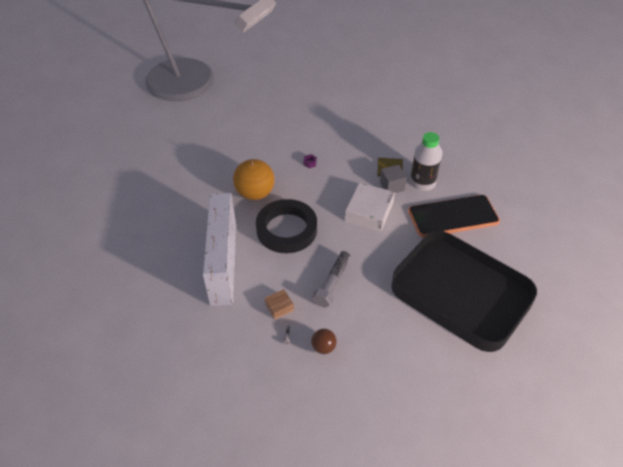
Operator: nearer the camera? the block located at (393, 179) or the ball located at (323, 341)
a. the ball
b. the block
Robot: a
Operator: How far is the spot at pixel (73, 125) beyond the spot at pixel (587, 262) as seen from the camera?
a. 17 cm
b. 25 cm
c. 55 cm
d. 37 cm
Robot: b
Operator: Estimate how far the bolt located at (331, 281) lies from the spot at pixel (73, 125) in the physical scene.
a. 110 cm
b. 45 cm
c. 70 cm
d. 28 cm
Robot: c
